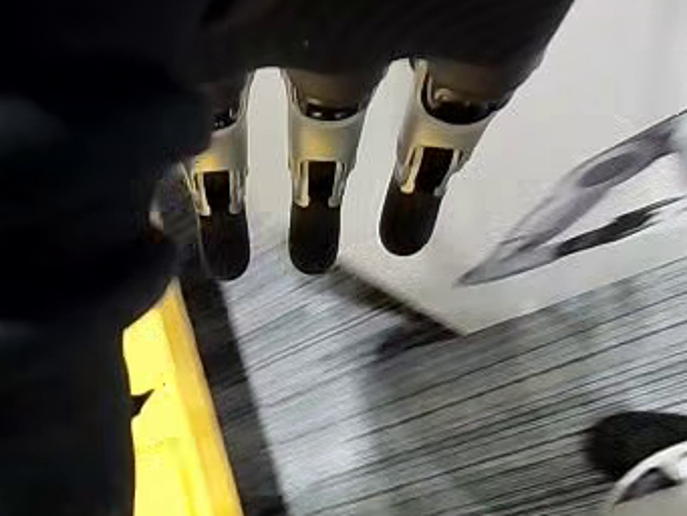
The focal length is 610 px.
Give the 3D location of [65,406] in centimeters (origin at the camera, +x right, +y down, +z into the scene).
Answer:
(-2.6, 1.3, 5.3)

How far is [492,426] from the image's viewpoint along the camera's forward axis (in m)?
0.559

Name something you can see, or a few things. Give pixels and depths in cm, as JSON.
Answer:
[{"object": "grey floor", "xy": [494, 460], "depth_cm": 55.3}]

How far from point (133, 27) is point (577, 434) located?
556mm

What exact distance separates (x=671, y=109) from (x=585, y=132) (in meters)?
0.036

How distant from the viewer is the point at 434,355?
0.596 m

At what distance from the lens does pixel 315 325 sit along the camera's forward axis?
0.654 metres

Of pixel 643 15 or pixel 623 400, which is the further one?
pixel 623 400

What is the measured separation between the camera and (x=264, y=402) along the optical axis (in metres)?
0.662

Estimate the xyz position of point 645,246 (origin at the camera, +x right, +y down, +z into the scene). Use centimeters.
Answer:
(21.9, -0.4, 48.5)

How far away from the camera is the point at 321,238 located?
0.163 metres

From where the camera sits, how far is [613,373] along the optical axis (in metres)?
0.532

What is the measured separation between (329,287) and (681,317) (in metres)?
0.316

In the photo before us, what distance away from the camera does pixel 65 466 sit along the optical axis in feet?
0.177

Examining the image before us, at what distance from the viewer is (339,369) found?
0.633m

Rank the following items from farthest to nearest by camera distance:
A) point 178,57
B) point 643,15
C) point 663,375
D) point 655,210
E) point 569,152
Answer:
point 663,375, point 655,210, point 569,152, point 643,15, point 178,57

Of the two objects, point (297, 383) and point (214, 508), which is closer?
point (214, 508)

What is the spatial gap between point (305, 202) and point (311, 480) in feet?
1.748
